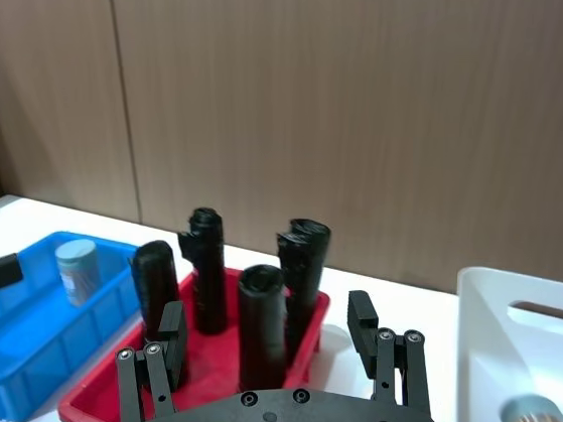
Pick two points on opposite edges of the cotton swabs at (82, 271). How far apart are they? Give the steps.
Actual size ≈ 4.6 cm
Edges: (61, 275), (97, 269)
Size in the image = √((97 - 61)² + (275 - 269)²) = 36 px
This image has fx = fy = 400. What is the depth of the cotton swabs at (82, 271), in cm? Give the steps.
Distance from the camera = focal length × actual size / size in the image = 400 × 4.6 / 36 = 51.1 cm
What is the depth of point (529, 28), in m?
0.424
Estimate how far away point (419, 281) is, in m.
0.580
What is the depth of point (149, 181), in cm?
71.9
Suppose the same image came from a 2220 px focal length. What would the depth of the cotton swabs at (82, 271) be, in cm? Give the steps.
Distance from the camera = focal length × actual size / size in the image = 2220 × 4.6 / 36 = 283.7 cm
